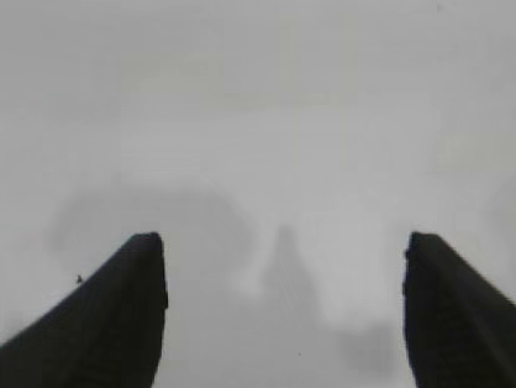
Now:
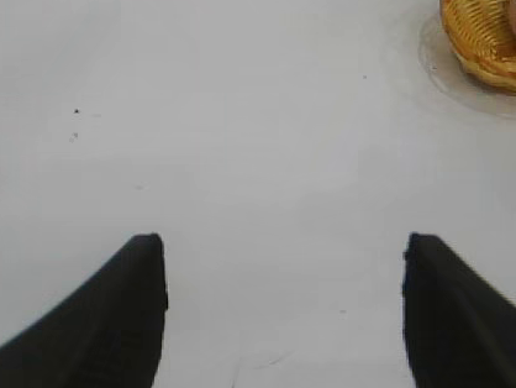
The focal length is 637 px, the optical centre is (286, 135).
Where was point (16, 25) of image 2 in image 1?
[15, 89]
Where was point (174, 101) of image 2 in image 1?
[236, 268]
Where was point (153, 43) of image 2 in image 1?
[213, 150]
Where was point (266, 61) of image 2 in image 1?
[377, 205]
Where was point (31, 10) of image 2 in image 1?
[37, 61]
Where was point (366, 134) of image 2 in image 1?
hidden
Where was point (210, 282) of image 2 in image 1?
out of view
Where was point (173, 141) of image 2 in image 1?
[229, 343]
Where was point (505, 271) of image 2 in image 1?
out of view
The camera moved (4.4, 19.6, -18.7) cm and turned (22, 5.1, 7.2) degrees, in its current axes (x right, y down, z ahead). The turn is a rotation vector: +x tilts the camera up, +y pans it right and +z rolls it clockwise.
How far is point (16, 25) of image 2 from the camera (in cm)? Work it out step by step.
In image 1: (15, 89)
Lens distortion: small
Without the rotation = (15, 89) rotated by (-22, -5.1, -7.2) degrees = (-62, 387)
Shift in y = 387 - 25 = 362 px
Pixels from centre = 387 - 135 = 252 px
Depth = (focal length * move down - pixels from centre * move ahead) / shift = (637 * 19.6 - 252 * (-18.7)) / 362 = (12485.2 - (-4712.4)) / 362 = 17197.6 / 362 = 47.5 cm
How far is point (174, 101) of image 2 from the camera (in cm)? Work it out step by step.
In image 1: (236, 268)
Lens distortion: small
Without the rotation = (236, 268) rotated by (-22, -5.1, -7.2) degrees = (201, 575)
Shift in y = 575 - 101 = 474 px
Pixels from centre = 575 - 135 = 440 px
Depth = (focal length * move down - pixels from centre * move ahead) / shift = (637 * 19.6 - 440 * (-18.7)) / 474 = (12485.2 - (-8228)) / 474 = 20713.2 / 474 = 43.7 cm
